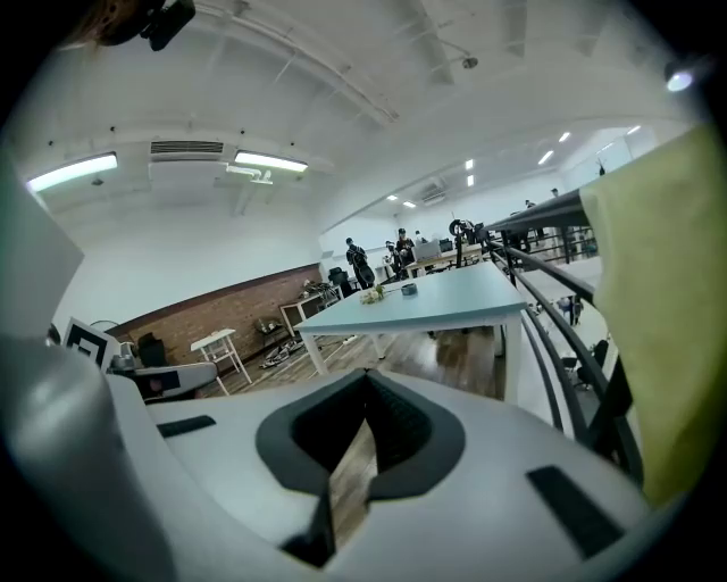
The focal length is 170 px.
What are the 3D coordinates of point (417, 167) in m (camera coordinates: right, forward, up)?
(0.900, 2.494, 2.020)

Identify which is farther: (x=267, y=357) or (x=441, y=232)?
(x=441, y=232)

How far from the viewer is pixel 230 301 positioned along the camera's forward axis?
8.623ft

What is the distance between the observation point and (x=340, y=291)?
3843mm

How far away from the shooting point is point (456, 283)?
82.6 centimetres

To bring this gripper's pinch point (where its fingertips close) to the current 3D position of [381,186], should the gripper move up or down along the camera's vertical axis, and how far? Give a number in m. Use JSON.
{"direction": "up", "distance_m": 1.947}

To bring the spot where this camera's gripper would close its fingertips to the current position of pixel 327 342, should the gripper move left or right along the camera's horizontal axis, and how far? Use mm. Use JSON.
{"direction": "left", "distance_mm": 547}

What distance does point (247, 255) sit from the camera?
9.564ft

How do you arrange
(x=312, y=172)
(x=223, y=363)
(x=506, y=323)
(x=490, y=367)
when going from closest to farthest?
(x=506, y=323)
(x=490, y=367)
(x=223, y=363)
(x=312, y=172)

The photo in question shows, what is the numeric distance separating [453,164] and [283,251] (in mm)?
3619

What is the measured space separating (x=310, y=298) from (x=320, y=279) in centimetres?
132.7

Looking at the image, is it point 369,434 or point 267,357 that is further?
point 267,357

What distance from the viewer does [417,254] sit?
102.18 inches

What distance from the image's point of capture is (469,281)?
78.3 cm

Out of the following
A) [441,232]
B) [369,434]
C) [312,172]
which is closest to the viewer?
[369,434]

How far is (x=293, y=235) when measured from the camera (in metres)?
3.745

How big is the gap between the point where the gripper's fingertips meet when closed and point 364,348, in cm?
205.2

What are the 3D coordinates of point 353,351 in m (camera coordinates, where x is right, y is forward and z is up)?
(-0.125, 2.039, -0.789)

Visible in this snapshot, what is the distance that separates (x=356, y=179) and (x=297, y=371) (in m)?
3.561

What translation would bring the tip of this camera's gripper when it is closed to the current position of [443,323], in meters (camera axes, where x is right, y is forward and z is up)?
(0.278, 0.443, -0.069)

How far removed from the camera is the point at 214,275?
7.954 ft

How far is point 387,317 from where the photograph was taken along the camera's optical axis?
689 mm

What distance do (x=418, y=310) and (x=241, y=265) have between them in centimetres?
334.3

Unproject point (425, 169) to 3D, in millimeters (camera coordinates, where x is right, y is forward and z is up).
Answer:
(1014, 2437, 1944)

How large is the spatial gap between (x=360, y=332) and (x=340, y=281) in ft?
11.975

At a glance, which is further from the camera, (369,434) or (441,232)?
(441,232)

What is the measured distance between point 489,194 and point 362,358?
235.81 inches
